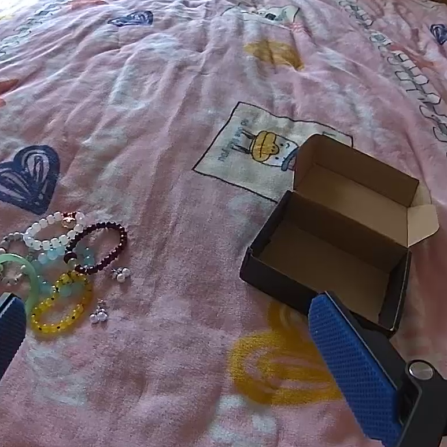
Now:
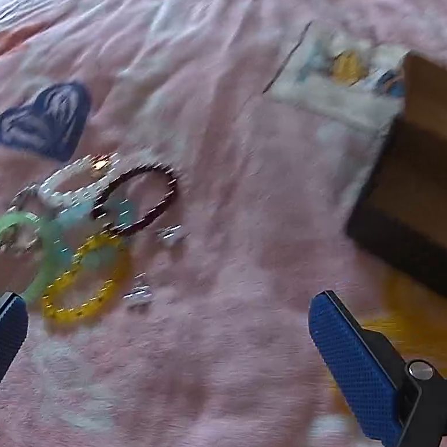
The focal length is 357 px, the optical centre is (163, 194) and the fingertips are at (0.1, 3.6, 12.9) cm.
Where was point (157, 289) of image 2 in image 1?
[112, 311]
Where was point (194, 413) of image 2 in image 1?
[140, 392]
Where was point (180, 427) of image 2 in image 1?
[130, 401]
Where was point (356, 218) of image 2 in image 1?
[245, 267]
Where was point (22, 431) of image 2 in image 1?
[22, 408]
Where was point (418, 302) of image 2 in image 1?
[294, 323]
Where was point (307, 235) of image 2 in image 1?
[216, 277]
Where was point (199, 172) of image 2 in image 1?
[141, 230]
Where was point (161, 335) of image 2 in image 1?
[115, 341]
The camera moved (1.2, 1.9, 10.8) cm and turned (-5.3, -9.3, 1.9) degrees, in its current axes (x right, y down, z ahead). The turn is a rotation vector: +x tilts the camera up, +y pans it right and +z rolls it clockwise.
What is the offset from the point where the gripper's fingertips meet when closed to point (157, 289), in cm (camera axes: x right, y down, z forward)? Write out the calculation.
Same point in image 1: (112, 311)
Lens distortion: too large to triangulate
Depth by eye ≈ 22.2 cm
Right of the camera ≈ -0.4 cm
Down from the camera ≈ 6.1 cm
From the fingertips = (right, down, depth) − fingertips = (-0.4, 6.1, 22.2) − (0.1, 3.6, 12.9) = (-0.5, 2.5, 9.3) cm
Between the fingers? no
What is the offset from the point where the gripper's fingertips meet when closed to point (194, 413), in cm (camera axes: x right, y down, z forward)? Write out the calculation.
Same point in image 1: (140, 392)
Lens distortion: large, but it mostly cancels out here
With the camera's turn undone = (140, 392) rotated by (5.3, 9.3, -1.9) degrees = (204, 351)
Disparity in y = 351 − 413 = -62 px
Pixels from centre = 351 − 194 = 157 px
Depth = (focal length × move down − pixels from centre × move ahead) ÷ disparity = (357 × 1.9 − 157 × 10.8) ÷ (-62) = (678.3 − 1695.6) ÷ (-62) = -1017.3 ÷ (-62) = 16.4 cm
Right of the camera ≈ 1.7 cm
Down from the camera ≈ 11.6 cm
From the fingertips = (right, down, depth) − fingertips = (1.7, 11.6, 16.4) − (0.1, 3.6, 12.9) = (1.6, 8.0, 3.5) cm
Between the fingers? no
